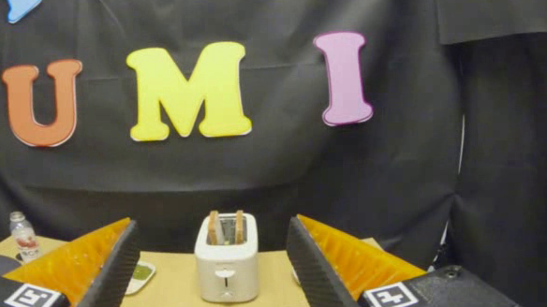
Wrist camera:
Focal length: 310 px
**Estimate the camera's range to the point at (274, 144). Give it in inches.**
34.7

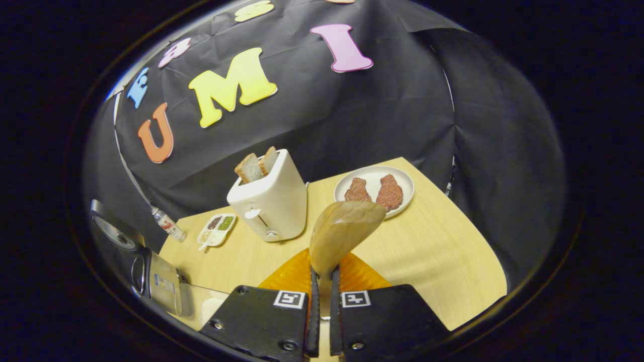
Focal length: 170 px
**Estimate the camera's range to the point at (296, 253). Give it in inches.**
12.1

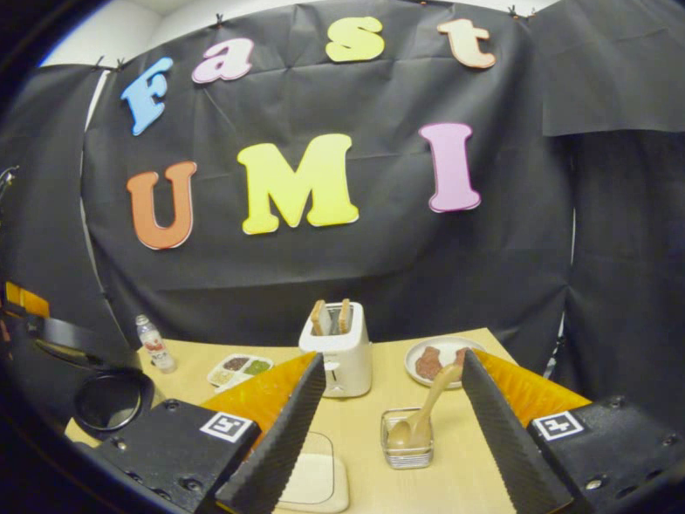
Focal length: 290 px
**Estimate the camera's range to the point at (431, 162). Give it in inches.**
30.3

